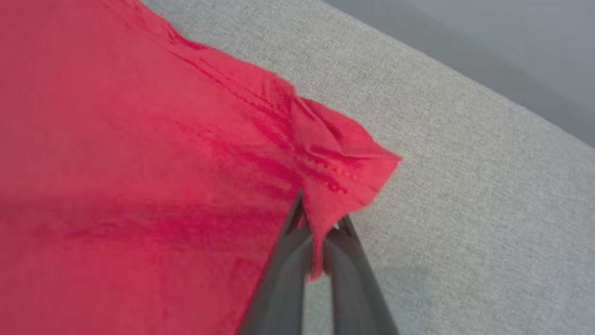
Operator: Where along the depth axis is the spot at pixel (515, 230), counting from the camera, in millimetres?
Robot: 177 mm
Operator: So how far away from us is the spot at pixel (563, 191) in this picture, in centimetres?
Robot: 18.8 cm
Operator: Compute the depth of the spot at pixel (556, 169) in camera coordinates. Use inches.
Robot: 7.5 in
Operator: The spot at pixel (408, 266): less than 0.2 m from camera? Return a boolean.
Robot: True
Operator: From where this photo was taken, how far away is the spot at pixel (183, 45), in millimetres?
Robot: 169 mm
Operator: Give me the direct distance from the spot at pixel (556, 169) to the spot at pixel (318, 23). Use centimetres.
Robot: 20.0 cm
